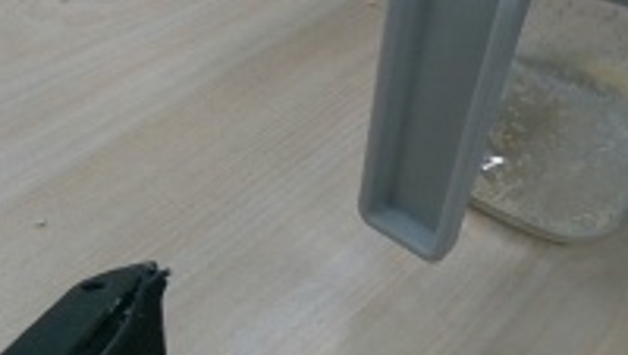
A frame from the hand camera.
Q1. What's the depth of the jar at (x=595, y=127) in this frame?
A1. Looks like 14.8 centimetres.

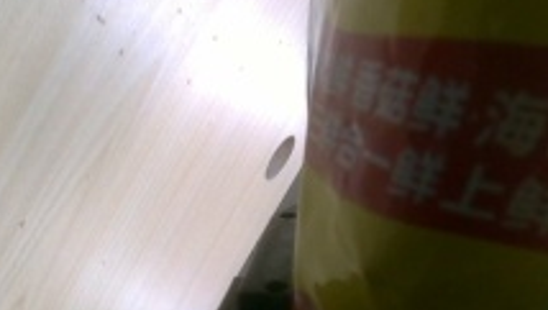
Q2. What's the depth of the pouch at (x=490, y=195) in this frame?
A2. Looks like 5.0 centimetres.

